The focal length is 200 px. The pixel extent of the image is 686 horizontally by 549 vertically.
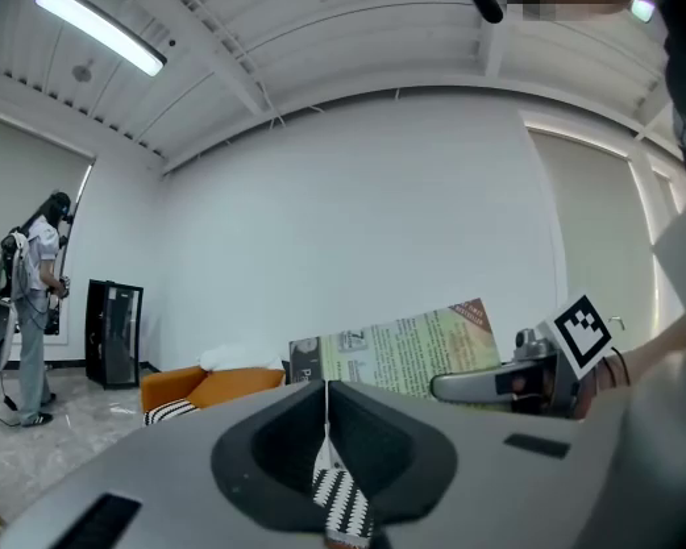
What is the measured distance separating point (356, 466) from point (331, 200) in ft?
4.489

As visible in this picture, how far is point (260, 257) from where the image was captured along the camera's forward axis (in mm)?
1376

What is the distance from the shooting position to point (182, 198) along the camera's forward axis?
6.130ft

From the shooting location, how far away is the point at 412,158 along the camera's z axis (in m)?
1.210

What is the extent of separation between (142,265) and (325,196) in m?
2.497

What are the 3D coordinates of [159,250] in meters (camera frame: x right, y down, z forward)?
(-2.214, -0.326, 1.846)

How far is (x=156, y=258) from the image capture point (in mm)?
1851

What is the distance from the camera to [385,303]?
1.102 metres

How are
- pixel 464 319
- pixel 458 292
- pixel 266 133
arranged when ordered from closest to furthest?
pixel 464 319, pixel 458 292, pixel 266 133

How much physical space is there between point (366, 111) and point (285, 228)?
116.6 centimetres

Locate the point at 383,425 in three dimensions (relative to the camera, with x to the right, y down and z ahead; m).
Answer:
(0.017, 0.057, 0.064)

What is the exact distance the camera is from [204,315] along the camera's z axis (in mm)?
1450

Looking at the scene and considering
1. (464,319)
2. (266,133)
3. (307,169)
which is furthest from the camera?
(266,133)

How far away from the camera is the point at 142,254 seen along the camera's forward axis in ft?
5.967

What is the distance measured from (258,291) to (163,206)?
218.1cm

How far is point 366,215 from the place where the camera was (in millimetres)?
1220

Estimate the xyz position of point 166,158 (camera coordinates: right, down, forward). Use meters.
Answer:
(-2.452, -1.722, 1.989)

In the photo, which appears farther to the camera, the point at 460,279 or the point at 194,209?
the point at 194,209

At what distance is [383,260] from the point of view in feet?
3.761

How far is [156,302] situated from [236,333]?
1433 mm

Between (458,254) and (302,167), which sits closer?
(458,254)

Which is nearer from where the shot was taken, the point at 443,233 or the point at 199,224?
the point at 443,233

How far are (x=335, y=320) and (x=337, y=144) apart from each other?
1285 millimetres
